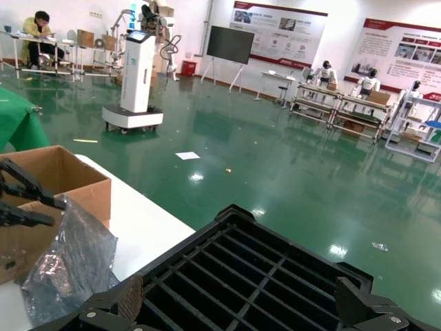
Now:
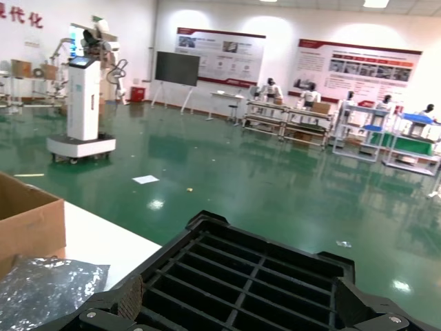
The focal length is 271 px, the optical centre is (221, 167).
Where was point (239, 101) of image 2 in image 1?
[290, 82]
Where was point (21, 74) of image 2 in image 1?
[85, 43]
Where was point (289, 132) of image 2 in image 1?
[339, 120]
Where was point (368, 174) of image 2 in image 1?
[423, 175]
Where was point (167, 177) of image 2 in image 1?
[208, 155]
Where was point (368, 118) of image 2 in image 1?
[434, 113]
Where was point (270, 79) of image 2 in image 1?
[326, 62]
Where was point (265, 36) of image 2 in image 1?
[327, 14]
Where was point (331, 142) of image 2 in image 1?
[384, 135]
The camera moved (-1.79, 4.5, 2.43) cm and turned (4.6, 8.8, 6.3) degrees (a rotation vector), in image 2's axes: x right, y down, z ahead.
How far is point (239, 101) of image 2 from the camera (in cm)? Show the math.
In image 1: (290, 82)
Lens distortion: small
Without the rotation = (290, 82) rotated by (-4.6, -8.8, -6.3) degrees = (238, 103)
Parallax in y = 103 - 101 = 2 px, too small to triangulate
Depth by eye ≈ 722.5 cm
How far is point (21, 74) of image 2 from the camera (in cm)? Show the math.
In image 1: (85, 43)
Lens distortion: small
Without the rotation = (85, 43) rotated by (-4.6, -8.8, -6.3) degrees = (21, 77)
Parallax in y = 77 - 74 = 3 px, too small to triangulate
Depth by eye ≈ 492.3 cm
